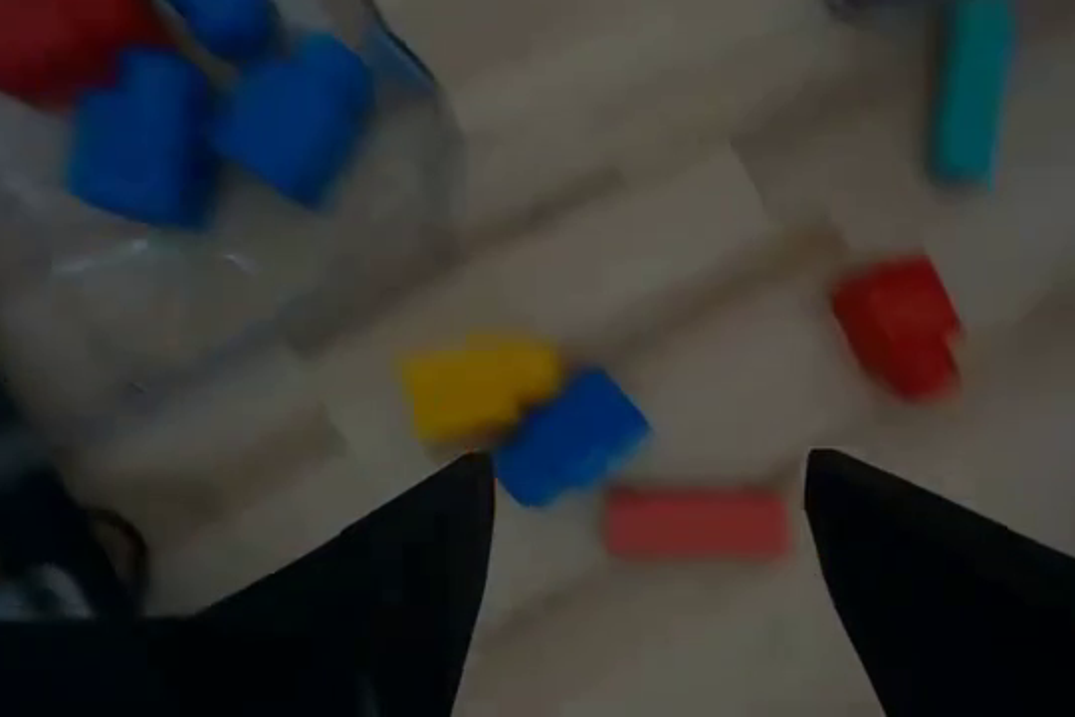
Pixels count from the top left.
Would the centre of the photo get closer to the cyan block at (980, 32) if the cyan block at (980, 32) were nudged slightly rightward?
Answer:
no
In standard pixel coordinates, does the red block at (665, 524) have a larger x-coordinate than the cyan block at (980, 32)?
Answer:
no
